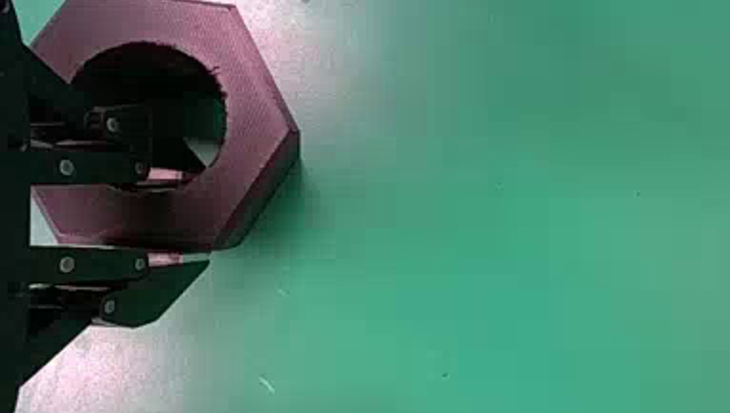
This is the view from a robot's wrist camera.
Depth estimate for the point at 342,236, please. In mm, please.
210 millimetres
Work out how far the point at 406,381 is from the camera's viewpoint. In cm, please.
20.7 centimetres
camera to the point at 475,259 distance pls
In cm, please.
21.9 centimetres
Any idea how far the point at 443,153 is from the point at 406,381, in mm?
121 millimetres
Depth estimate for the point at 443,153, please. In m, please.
0.222 metres
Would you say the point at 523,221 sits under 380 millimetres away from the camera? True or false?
true
